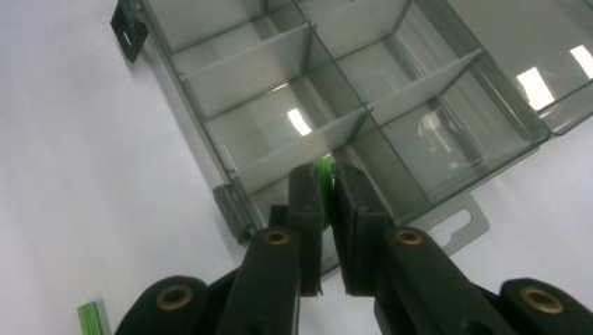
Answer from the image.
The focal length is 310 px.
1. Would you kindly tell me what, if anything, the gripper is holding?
The gripper is holding a small green object between its fingers.
2. how far away is the spot at pixel (358, 21) from the green peg at (322, 172)
Roughly 0.102 metres.
3. Which one is more in the foreground, the green peg at (322, 172) or the spot at pixel (511, 193)?
I'd say the green peg at (322, 172).
4. How far into the scene is the spot at pixel (358, 21), counting from the camera?
Approximately 0.155 metres.
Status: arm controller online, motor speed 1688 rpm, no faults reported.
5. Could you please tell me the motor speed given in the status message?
1688 rpm
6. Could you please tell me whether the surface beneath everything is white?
Yes, it is white.
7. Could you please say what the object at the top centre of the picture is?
A clear plastic compartment box
8. Report the depth value at the spot at pixel (452, 193).
Roughly 0.121 metres.
